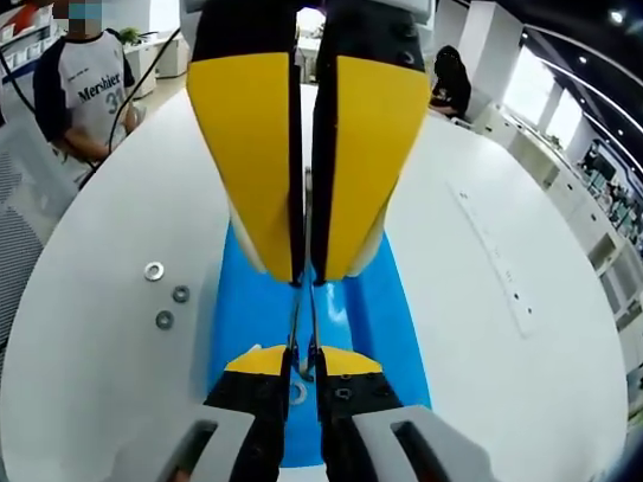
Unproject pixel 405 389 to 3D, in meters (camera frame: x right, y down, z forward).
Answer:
(0.054, 0.094, 0.132)

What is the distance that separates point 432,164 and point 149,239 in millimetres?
478

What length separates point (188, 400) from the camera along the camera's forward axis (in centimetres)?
12.9

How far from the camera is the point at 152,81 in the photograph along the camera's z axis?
88.68 inches

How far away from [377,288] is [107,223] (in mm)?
285

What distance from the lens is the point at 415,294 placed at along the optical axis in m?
0.232

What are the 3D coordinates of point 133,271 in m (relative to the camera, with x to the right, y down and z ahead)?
(-0.169, 0.029, 0.178)

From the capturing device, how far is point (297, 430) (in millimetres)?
132

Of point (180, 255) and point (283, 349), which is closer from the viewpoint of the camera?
point (283, 349)

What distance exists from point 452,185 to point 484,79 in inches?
159.70

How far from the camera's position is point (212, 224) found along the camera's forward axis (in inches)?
9.26

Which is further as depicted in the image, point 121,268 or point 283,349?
point 121,268

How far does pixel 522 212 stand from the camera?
430 mm

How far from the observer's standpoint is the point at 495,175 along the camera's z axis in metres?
0.519

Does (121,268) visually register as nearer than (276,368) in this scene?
No

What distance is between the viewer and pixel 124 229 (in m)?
0.203

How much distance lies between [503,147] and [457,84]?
4.243ft

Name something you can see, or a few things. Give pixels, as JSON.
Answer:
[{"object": "tweezers", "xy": [313, 315]}]
